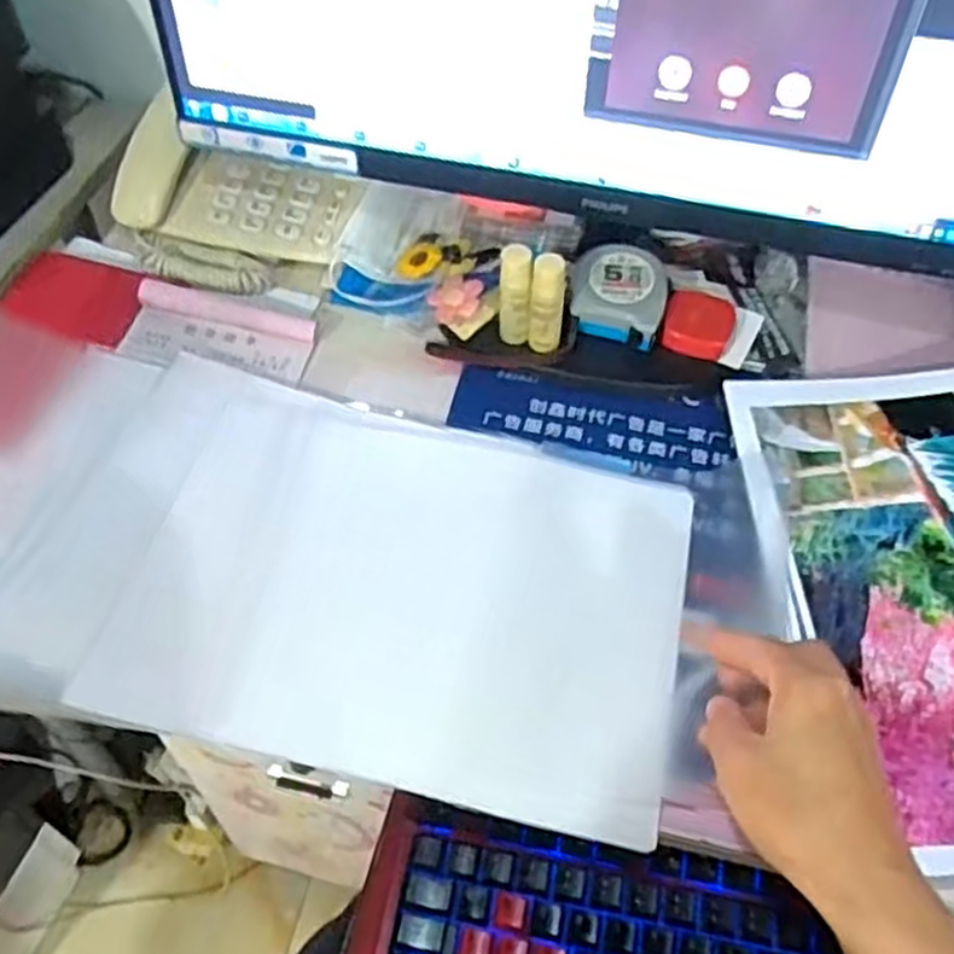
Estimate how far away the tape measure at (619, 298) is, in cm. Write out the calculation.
Edge pixels: (619, 244), (619, 342)
Physical size ≈ 6.7 cm
Size in pixels = 342 − 244 = 98 px
Focal length ≈ 910 px
Distance from the camera = focal length × physical size ÷ size in pixels = 910 × 6.7 ÷ 98 = 62.2 cm
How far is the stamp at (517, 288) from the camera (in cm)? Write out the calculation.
Edge pixels: (517, 243), (512, 345)
Physical size ≈ 6.7 cm
Size in pixels = √((517 − 512)² + (345 − 243)²) = 102 px
Distance from the camera = focal length × physical size ÷ size in pixels = 910 × 6.7 ÷ 102 = 59.8 cm
